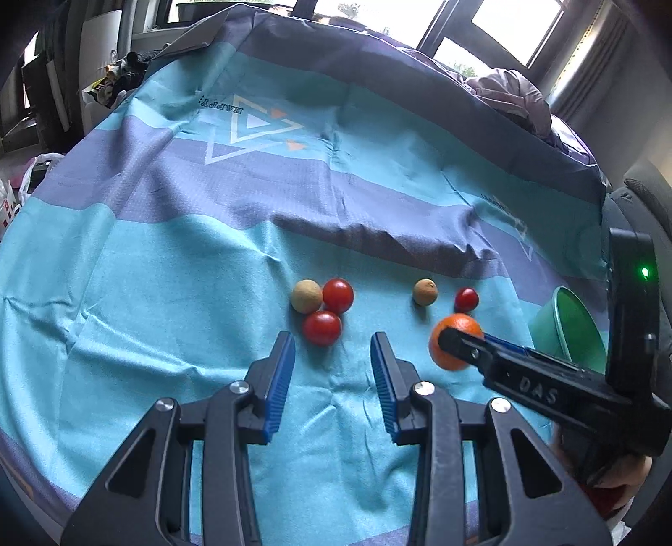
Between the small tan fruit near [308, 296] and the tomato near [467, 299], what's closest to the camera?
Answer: small tan fruit
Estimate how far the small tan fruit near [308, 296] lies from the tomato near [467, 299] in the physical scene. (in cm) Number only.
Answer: 17.9
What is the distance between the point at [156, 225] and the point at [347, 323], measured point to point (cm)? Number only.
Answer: 20.0
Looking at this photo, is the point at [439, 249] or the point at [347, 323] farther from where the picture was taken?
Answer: point at [439, 249]
